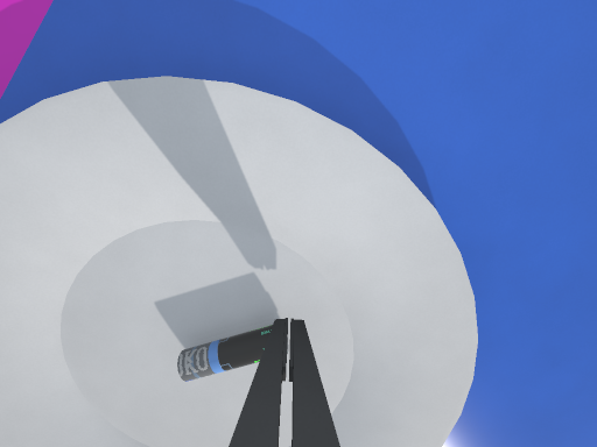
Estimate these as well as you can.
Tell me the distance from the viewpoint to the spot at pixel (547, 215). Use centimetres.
12.6 cm
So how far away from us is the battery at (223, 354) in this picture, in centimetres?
12.7 cm
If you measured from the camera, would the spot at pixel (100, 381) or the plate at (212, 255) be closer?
The plate at (212, 255)
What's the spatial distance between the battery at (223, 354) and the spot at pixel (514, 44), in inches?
6.8 in
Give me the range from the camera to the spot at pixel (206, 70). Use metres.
0.109 m
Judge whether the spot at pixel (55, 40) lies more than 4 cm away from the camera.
Yes
